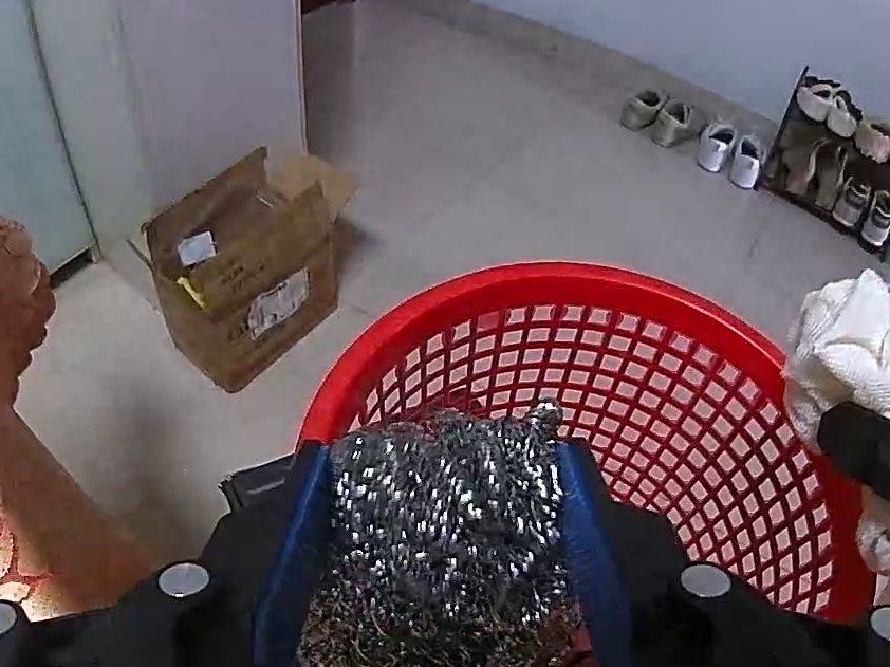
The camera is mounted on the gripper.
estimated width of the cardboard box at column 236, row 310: 367 mm
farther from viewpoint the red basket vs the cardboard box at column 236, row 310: the cardboard box
